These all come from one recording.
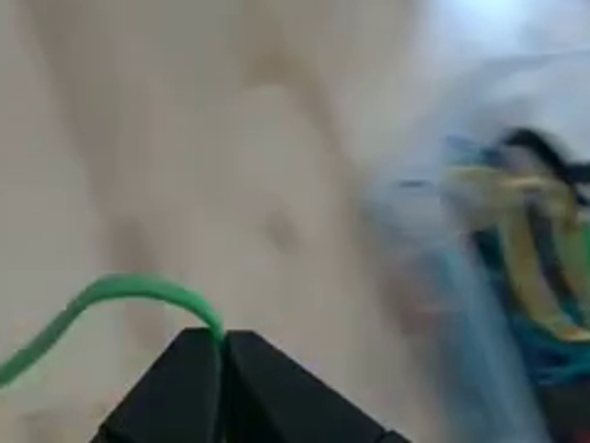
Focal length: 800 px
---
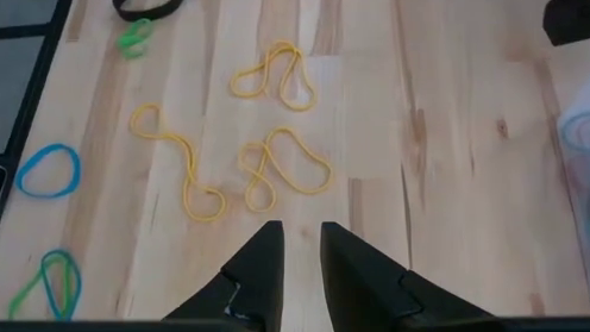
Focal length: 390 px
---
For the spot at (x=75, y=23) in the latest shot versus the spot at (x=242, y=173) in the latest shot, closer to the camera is the spot at (x=242, y=173) in the latest shot.
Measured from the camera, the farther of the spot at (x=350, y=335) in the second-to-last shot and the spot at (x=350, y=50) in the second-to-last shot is the spot at (x=350, y=50) in the second-to-last shot.
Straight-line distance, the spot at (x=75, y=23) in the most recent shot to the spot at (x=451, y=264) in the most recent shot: eighteen inches.
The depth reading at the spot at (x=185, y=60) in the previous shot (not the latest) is fourteen inches.
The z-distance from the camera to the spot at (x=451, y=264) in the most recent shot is eleven inches.
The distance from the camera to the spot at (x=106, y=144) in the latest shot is fourteen inches.
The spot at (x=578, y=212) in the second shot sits twelve inches from the camera.
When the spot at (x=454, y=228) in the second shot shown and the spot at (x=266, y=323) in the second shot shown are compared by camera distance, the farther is the spot at (x=454, y=228) in the second shot shown.
